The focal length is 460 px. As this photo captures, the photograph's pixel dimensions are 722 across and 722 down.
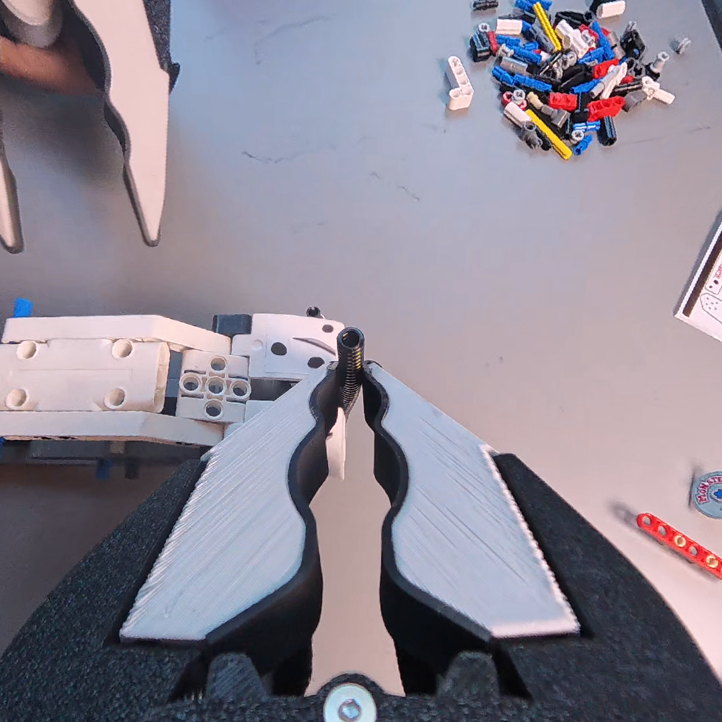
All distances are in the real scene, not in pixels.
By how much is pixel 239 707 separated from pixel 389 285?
0.228 meters

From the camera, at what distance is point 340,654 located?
0.190 m

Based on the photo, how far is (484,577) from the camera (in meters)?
0.068

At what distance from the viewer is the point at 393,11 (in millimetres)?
332

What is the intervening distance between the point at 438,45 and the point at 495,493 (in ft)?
1.075

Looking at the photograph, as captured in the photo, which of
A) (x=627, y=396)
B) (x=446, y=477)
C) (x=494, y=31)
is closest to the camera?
(x=446, y=477)

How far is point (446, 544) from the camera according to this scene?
7.4 cm

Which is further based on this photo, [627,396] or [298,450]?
[627,396]

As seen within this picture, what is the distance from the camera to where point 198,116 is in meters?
0.294

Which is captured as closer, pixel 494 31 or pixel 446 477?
pixel 446 477

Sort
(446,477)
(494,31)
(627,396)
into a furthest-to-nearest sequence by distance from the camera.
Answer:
(494,31)
(627,396)
(446,477)

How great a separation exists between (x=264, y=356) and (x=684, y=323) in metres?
0.234

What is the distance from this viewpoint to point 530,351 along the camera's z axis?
249mm

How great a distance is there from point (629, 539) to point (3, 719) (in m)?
0.243

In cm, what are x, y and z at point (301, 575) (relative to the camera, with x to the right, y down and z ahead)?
(-0.9, 3.3, 6.8)

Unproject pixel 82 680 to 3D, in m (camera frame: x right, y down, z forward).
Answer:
(-0.035, 0.041, 0.053)

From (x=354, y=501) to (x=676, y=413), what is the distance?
174mm

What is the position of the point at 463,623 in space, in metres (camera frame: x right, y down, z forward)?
(0.014, 0.037, 0.061)

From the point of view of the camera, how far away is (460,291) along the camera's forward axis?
0.260 m

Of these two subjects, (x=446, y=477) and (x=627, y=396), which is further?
(x=627, y=396)

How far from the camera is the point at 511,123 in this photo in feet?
0.998

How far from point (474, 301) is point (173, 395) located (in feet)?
0.553

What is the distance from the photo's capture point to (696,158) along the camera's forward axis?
11.85 inches
